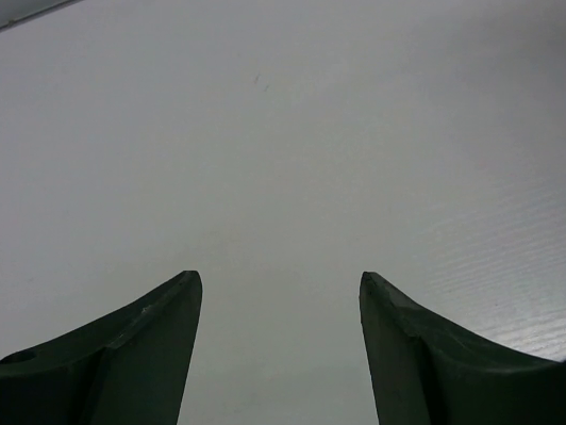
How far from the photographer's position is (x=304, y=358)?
0.852 ft

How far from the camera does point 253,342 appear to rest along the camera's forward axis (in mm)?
273

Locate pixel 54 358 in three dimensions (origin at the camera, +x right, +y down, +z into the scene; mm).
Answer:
(-41, 26, 73)

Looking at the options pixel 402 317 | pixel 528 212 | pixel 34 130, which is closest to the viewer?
pixel 402 317

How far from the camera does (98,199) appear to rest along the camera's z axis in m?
0.37

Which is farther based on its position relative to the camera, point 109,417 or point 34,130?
point 34,130

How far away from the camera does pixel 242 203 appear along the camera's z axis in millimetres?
325

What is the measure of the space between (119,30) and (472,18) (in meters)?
0.36

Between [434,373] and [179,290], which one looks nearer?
[434,373]

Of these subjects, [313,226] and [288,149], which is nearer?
[313,226]

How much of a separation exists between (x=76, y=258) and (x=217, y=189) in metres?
0.13

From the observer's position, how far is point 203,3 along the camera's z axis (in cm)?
45.1

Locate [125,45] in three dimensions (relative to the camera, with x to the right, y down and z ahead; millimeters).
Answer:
(-169, -178, 455)

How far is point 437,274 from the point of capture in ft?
0.86

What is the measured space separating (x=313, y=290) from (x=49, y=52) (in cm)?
42.2

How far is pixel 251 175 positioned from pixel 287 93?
84 mm

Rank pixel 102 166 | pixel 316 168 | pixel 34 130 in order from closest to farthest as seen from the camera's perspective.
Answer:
pixel 316 168 < pixel 102 166 < pixel 34 130

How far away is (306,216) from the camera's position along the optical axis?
30.5cm

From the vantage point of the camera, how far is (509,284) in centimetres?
24.7

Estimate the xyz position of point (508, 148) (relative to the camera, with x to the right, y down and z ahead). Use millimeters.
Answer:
(157, -45, 287)

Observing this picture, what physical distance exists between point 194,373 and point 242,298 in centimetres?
5.9

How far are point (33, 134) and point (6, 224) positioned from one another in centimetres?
10.1

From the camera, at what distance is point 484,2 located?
352 mm
